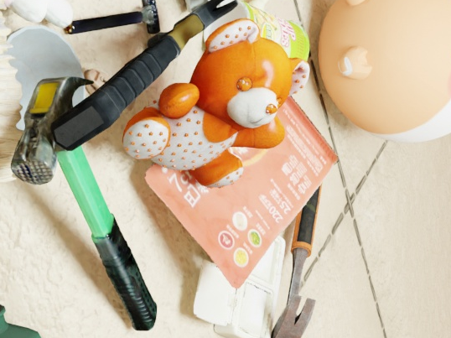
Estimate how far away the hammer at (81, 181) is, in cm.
68.1
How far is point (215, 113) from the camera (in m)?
0.700
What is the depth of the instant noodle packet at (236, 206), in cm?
86.9
